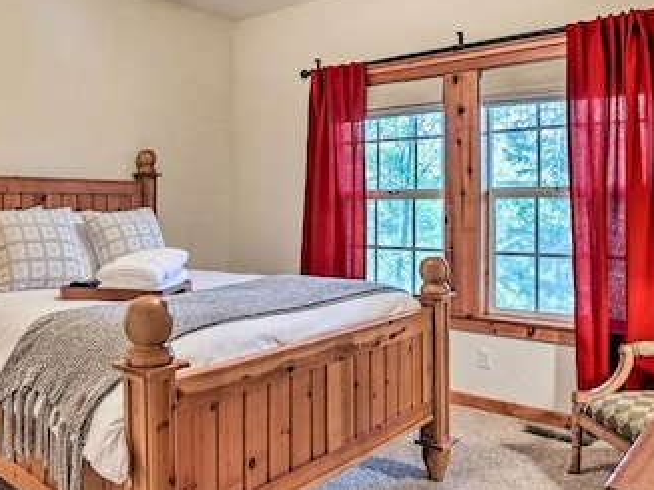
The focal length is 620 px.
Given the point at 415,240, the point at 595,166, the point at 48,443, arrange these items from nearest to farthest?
1. the point at 48,443
2. the point at 595,166
3. the point at 415,240

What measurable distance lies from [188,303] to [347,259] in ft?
6.72

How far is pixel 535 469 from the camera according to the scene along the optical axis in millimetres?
2948

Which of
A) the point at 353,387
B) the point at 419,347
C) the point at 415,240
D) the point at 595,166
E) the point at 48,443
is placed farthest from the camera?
the point at 415,240

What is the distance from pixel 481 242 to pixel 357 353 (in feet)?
5.53

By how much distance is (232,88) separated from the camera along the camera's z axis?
4.76 metres

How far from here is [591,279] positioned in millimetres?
3291

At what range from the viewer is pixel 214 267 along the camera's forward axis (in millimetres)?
4646

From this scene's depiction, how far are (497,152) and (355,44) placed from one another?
1198 mm

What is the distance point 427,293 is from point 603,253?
103cm

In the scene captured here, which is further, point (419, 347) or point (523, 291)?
point (523, 291)

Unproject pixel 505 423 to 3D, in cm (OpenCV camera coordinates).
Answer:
(95, 97, 356)

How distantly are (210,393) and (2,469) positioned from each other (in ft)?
3.09

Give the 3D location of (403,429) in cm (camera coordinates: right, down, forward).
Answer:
(30, 76, 264)

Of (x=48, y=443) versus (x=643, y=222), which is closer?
(x=48, y=443)

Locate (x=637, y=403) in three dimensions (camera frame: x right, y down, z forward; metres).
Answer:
(1.20, 0.62, 2.66)

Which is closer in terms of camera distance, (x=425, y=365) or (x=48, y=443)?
(x=48, y=443)

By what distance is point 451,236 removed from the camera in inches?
152

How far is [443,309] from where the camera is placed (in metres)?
2.86

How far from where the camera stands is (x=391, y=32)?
4009 millimetres

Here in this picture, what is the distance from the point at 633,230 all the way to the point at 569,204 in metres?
0.39

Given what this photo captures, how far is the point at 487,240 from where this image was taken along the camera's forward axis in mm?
3792

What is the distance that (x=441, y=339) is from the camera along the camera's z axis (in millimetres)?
2858
